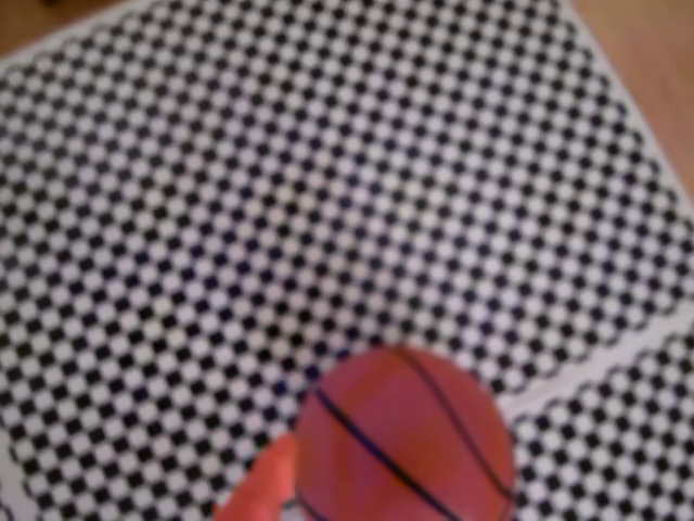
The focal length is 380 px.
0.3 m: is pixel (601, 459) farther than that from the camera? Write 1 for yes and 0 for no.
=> 0
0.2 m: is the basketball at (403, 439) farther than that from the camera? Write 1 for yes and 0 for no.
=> 0
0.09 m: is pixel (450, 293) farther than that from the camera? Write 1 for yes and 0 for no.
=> 1
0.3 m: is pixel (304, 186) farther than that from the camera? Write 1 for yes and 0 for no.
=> 0
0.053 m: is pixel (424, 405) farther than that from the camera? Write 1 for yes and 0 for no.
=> 1
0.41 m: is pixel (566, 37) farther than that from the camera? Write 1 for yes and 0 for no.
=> 0
